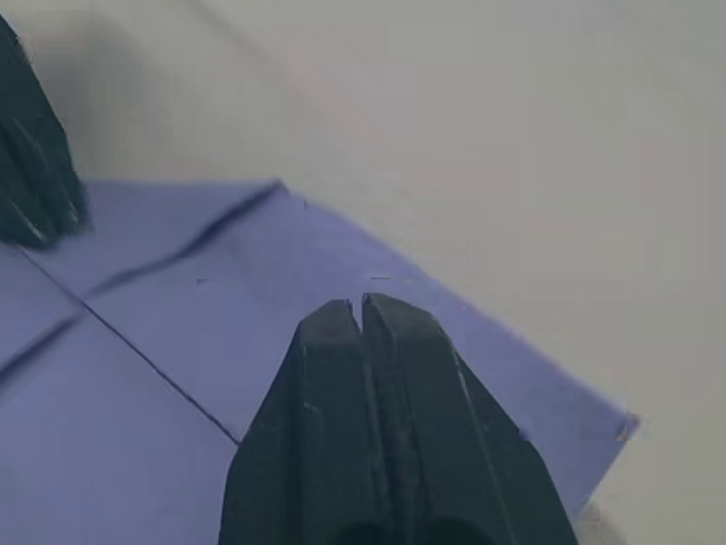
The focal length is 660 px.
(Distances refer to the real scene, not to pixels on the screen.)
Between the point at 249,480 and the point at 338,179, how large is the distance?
94 millimetres

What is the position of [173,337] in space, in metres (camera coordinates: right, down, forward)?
(-0.031, 0.011, 0.107)

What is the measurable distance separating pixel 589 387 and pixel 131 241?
0.281 feet

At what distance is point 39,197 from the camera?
11.5cm

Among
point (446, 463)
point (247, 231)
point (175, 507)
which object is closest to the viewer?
point (446, 463)

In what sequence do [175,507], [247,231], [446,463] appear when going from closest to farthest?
[446,463] → [175,507] → [247,231]

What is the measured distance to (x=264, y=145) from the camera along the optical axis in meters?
0.150

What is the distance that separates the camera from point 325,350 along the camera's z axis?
2.93 inches

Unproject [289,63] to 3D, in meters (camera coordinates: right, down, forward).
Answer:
(-0.020, -0.058, 0.178)

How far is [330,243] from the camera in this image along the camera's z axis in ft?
0.428

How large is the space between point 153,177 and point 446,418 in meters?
0.092

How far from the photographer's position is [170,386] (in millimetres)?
101

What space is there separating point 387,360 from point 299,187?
0.076 metres

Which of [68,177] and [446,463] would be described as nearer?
[446,463]

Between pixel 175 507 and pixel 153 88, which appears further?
pixel 153 88

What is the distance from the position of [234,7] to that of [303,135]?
0.064m

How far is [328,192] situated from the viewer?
14.3 cm

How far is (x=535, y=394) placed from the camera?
106mm

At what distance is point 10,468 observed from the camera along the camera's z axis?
3.47 inches

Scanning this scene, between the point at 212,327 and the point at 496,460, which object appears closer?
the point at 496,460

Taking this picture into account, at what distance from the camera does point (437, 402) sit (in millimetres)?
68

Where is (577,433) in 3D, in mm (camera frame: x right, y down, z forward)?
(33, 25, 105)

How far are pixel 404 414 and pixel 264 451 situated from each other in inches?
0.57
